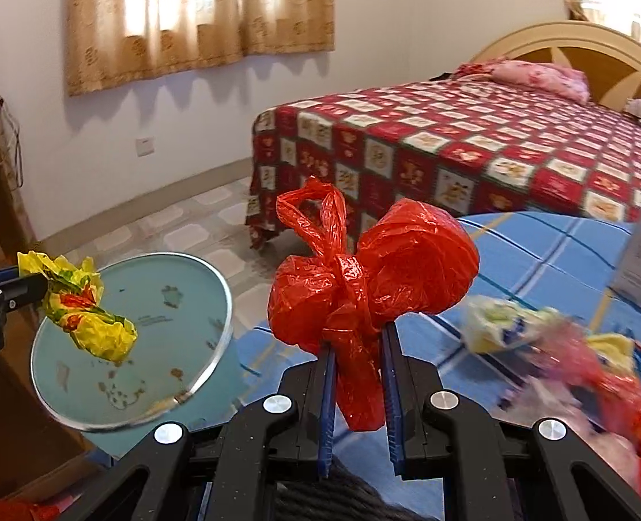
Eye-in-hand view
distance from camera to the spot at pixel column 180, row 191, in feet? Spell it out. six feet
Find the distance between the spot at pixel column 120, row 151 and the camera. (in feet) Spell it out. five feet
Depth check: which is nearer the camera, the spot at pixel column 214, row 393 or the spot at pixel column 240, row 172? the spot at pixel column 214, row 393
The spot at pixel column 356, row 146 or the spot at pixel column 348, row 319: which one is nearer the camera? the spot at pixel column 348, row 319
